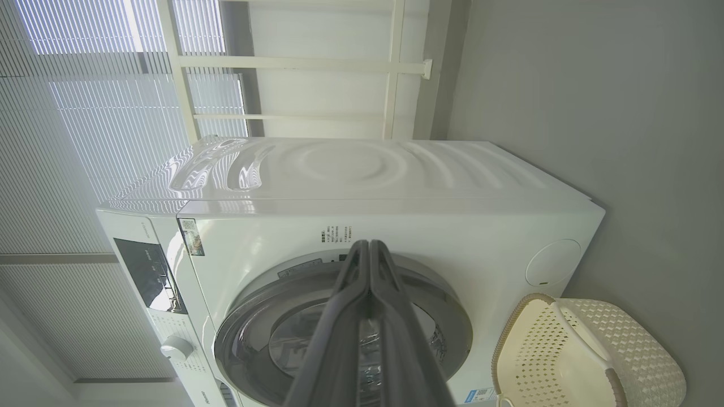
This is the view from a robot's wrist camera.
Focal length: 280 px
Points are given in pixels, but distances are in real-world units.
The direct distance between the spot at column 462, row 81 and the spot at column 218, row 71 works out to 1052 mm.
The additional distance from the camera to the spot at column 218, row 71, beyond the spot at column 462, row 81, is 202 mm.
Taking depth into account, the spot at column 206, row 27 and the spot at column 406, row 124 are 972 mm apart.
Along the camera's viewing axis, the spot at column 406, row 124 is 1383 mm out.
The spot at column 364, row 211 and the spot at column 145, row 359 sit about 2489 mm from each other.
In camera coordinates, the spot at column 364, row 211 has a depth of 430 mm.
